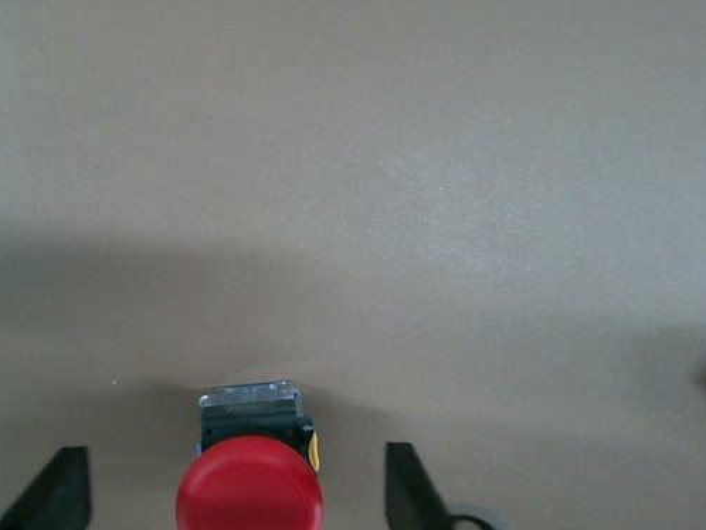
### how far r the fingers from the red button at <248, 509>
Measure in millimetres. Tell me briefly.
The gap from the gripper tips to the red button at <248, 509> is around 27 millimetres.

